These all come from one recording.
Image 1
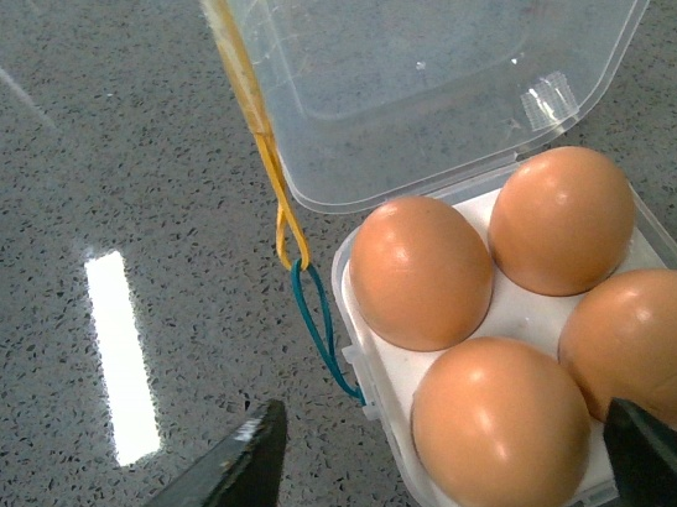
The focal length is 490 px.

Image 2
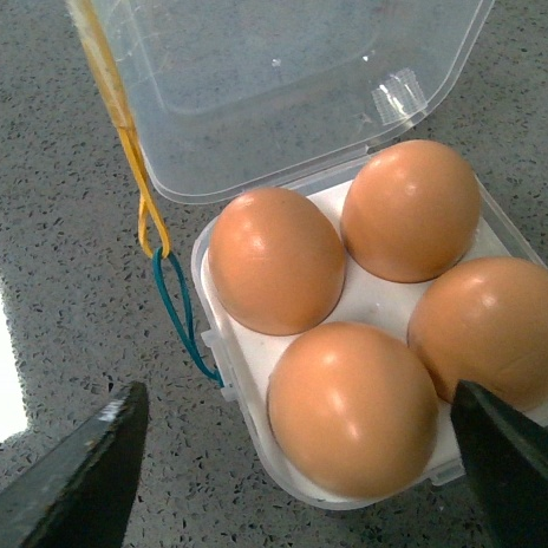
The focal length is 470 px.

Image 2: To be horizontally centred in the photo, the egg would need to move left.
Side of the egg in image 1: right.
